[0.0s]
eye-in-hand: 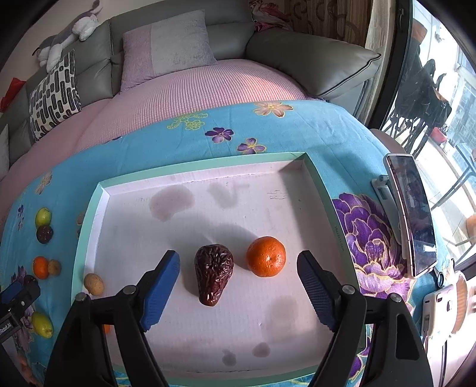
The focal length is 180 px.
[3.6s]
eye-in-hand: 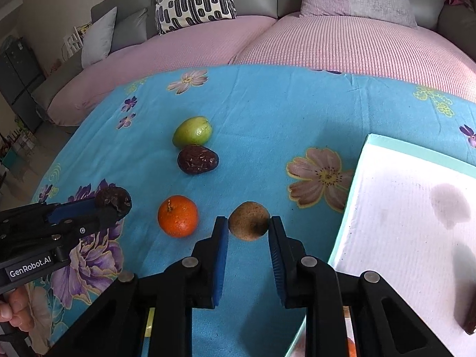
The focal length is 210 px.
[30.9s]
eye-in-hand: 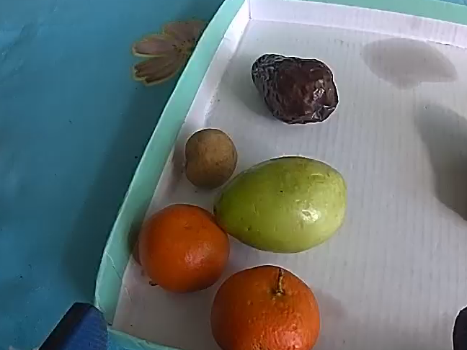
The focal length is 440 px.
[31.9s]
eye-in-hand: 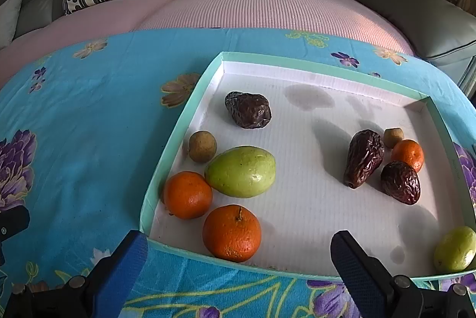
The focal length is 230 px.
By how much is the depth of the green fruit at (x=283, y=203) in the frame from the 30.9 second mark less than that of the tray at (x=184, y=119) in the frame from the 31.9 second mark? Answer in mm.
37 millimetres

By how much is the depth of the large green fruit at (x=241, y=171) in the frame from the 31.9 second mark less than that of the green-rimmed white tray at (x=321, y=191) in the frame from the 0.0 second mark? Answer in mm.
26 millimetres

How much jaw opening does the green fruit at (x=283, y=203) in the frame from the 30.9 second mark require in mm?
roughly 51 millimetres

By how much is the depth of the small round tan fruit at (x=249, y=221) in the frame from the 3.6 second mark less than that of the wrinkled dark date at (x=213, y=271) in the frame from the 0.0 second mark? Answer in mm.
22 millimetres

